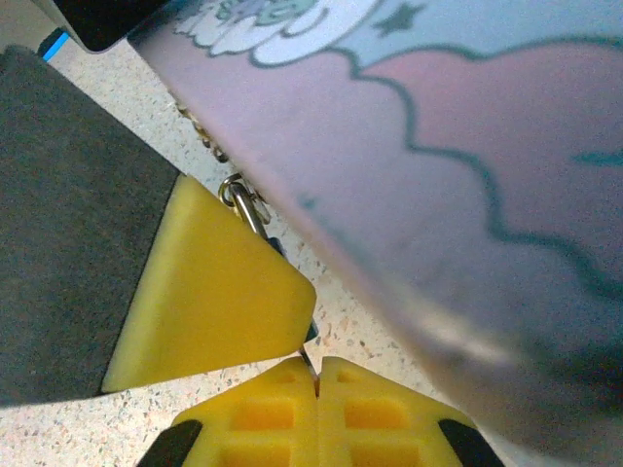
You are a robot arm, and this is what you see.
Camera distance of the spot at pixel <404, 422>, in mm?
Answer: I'd say 66 mm.
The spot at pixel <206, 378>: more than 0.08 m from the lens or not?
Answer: yep
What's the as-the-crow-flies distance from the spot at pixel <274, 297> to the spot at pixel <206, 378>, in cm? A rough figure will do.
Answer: That's roughly 10 cm.
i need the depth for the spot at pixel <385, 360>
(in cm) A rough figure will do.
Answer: I'd estimate 13 cm.
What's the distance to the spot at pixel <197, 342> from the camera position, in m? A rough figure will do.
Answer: About 0.06 m.
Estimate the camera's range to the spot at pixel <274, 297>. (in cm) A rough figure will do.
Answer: Around 7 cm.
